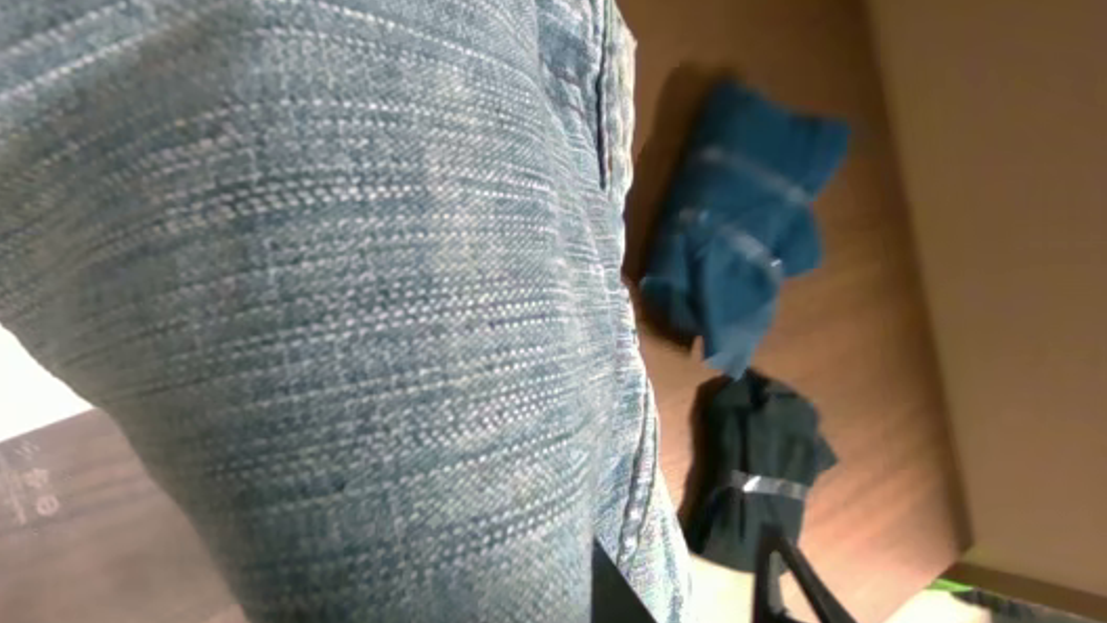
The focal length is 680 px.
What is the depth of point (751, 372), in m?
0.593
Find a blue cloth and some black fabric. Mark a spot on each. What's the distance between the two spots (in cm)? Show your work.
Blue cloth: pixel (736, 233), depth ≈ 53.3 cm
Black fabric: pixel (764, 439), depth ≈ 56.5 cm
Difference across the image ≈ 17.1 cm
Depth difference = 56.5 - 53.3 = 3.2 cm
Distance = √(difference across the image² + depth difference²) = √(17.1² + 3.2²) = 17.4 cm
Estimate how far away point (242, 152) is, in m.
0.065
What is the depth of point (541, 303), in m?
0.075
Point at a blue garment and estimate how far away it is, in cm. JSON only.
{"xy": [252, 145], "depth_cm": 6.5}
